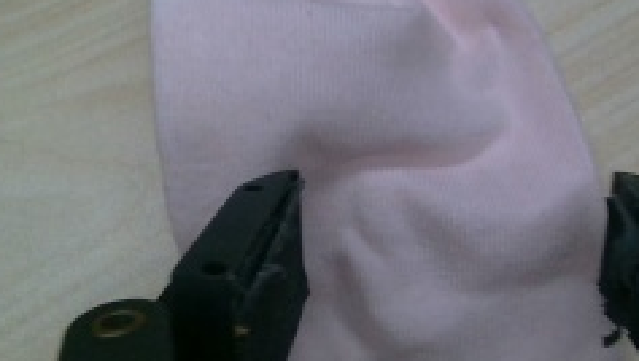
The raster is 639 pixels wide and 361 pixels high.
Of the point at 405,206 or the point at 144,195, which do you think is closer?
the point at 405,206

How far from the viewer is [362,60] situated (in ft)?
0.322

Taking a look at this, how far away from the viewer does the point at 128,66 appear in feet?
0.459

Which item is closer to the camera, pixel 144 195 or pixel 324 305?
pixel 324 305

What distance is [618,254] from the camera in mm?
86

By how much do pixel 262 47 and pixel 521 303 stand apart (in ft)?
0.199

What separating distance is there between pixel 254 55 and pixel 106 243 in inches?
2.14

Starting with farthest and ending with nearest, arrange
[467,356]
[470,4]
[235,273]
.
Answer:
[470,4], [467,356], [235,273]

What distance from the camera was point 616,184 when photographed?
0.088 meters

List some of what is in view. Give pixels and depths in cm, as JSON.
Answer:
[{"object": "soft pink cotton sock", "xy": [400, 133], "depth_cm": 10.0}]

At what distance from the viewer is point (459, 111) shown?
10.2cm

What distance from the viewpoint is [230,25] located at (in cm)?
10.2

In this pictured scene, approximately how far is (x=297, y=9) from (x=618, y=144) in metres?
0.074

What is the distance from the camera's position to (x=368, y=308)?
3.77 inches

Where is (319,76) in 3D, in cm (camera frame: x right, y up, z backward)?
(0.0, 1.7, -9.8)

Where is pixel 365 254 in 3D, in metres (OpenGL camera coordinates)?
(0.008, -0.012, -0.098)

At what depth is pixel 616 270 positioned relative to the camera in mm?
87
